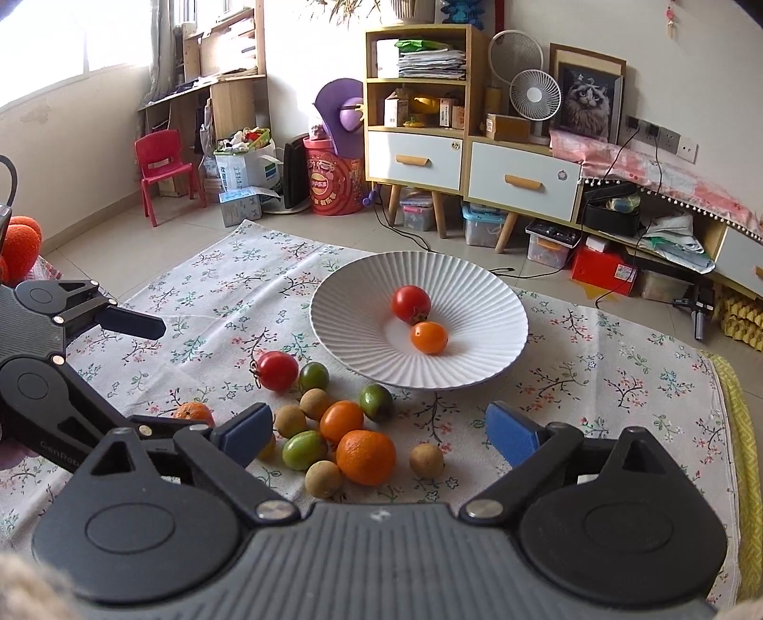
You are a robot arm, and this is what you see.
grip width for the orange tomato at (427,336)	35 millimeters.
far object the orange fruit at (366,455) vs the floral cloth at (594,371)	The floral cloth.
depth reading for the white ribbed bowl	354 millimeters.
